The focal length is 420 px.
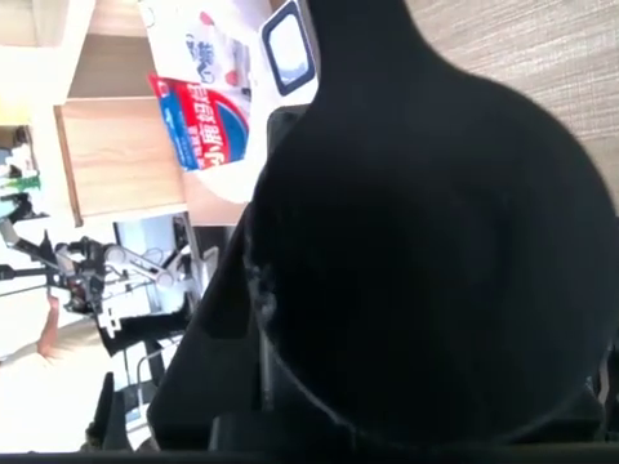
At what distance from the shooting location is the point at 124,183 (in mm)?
1014

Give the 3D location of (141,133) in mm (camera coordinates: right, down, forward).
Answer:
(-411, -242, 1021)

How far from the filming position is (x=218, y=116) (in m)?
0.640

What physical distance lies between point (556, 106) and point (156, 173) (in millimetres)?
936

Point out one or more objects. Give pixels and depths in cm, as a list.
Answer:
- pack (203, 123): 62.7 cm

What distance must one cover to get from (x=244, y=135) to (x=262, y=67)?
130 mm

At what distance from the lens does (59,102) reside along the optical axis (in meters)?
0.901

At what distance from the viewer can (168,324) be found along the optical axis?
328.8 centimetres

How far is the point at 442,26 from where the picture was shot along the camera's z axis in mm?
381

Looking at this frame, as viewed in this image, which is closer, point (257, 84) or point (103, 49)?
point (257, 84)

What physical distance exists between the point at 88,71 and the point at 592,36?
963 mm

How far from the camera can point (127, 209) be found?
102.5cm

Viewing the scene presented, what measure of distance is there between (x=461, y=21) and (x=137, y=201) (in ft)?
2.882

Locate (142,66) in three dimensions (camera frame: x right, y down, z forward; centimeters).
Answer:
(-39.5, -39.3, 98.7)

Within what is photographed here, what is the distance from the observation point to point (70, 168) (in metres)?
0.949

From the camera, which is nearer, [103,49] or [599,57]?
[599,57]

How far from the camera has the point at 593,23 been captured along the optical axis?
0.284 m
